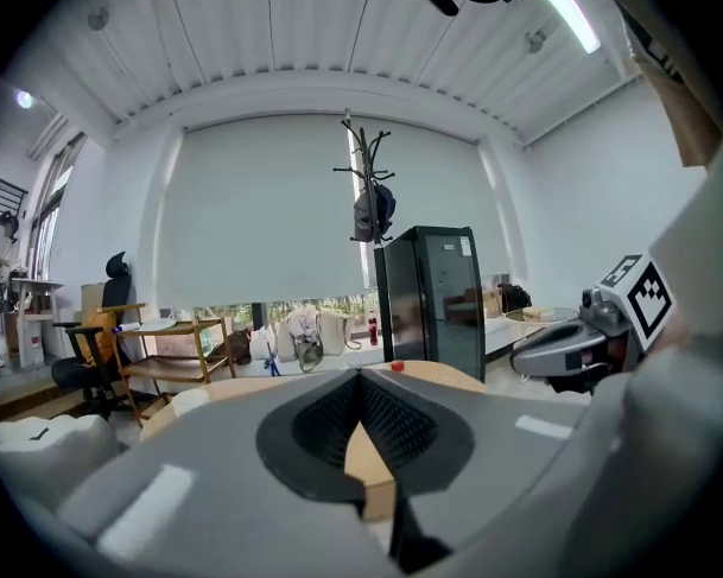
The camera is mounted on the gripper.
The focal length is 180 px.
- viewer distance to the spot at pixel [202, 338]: 104.1 cm
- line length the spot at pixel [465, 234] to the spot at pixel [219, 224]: 171.0 cm
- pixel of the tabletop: [435, 372]
